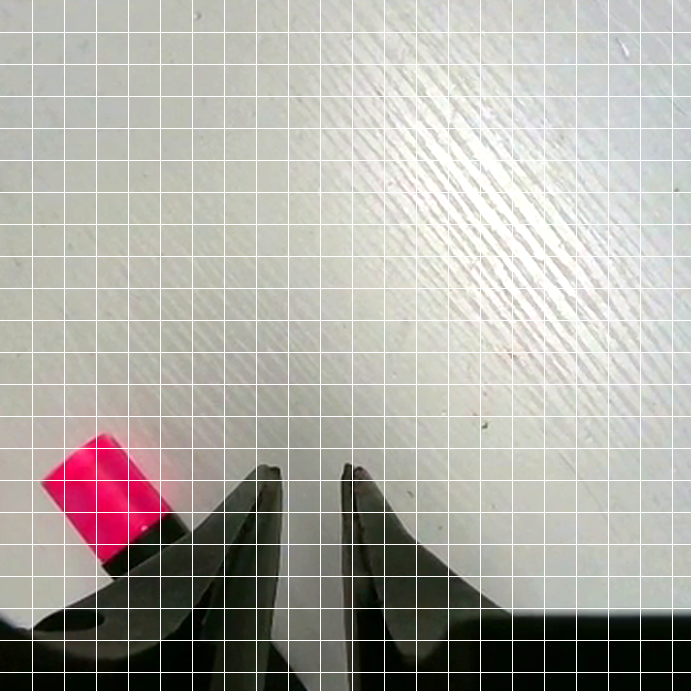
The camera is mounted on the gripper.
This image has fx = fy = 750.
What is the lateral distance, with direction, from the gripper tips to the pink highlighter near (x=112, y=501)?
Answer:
About 6.4 centimeters to the left.
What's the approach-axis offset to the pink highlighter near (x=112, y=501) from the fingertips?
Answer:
About 3.8 centimeters, forward only.
